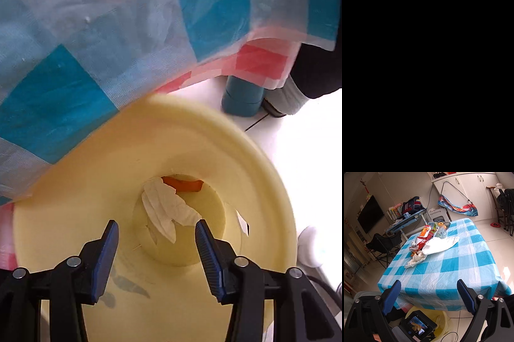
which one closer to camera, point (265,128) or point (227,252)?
Point (227,252) sits closer.
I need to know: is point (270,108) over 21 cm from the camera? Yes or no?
Yes.
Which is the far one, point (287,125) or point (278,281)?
Point (287,125) sits farther back.
